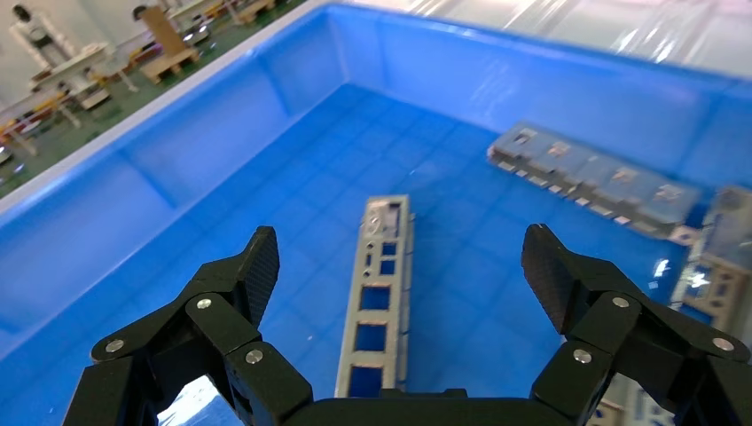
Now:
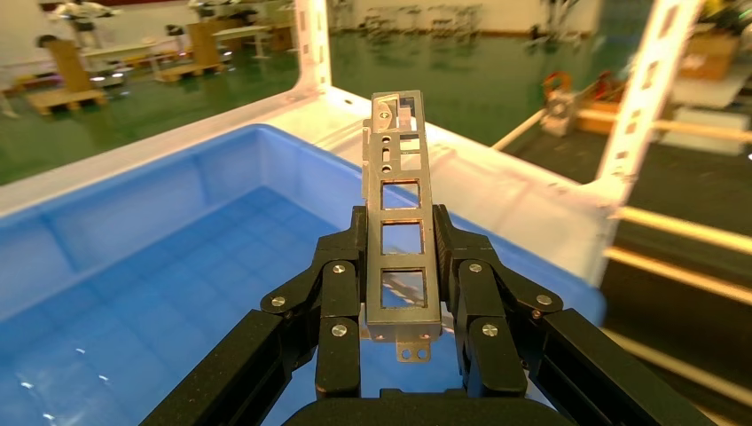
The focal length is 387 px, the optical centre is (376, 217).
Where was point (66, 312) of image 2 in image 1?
[171, 250]
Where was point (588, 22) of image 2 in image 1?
out of view
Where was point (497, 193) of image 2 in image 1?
[667, 26]
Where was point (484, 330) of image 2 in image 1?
on the gripper
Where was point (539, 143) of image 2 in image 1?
out of view
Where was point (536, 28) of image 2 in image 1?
out of view
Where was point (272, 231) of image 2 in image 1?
[366, 132]
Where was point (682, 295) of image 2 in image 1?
out of view
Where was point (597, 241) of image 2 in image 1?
out of view
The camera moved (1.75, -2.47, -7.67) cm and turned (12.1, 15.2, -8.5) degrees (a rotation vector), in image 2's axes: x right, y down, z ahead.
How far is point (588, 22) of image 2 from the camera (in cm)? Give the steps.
Match in image 1: out of view, so can't triangulate
Depth by eye ≈ 435.1 cm
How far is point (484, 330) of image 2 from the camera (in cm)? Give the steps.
Match in image 1: it moves with the camera, so can't triangulate
Depth by eye ≈ 9.5 cm
